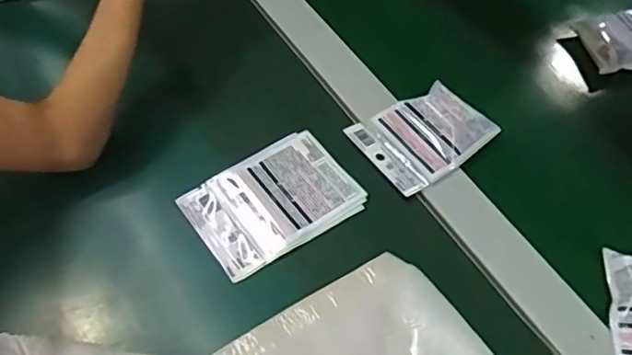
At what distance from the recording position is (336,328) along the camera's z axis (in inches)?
19.52

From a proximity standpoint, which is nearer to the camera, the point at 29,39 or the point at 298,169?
the point at 298,169

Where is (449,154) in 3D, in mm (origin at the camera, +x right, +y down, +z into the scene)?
(131, -22, 595)

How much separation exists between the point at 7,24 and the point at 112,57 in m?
0.24

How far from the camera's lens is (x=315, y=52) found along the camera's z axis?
1109mm

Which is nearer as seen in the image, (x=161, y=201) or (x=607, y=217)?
(x=161, y=201)

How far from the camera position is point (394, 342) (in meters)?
0.49

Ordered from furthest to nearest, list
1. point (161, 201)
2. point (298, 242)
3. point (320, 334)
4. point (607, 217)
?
point (607, 217), point (161, 201), point (298, 242), point (320, 334)

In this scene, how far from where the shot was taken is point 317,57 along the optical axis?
1114 mm

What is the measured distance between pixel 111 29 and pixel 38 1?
22.2cm

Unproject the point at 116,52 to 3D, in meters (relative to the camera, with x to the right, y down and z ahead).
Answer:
(-0.185, -0.116, 0.561)

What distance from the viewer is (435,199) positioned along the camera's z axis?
57.2cm

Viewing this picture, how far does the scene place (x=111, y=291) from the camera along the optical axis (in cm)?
69.7

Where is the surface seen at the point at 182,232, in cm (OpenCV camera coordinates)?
(-15.1, 6.2, 68.7)

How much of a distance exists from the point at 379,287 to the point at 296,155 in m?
0.16

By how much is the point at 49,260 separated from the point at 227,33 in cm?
33.0

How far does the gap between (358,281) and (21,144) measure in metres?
0.32

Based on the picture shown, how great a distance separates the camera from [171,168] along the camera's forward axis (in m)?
0.66

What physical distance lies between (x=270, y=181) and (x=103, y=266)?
9.56 inches

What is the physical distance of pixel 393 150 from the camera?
0.60 metres

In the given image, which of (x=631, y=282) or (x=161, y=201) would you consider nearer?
(x=631, y=282)

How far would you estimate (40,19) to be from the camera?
0.72m

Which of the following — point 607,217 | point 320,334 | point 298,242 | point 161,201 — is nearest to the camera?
point 320,334
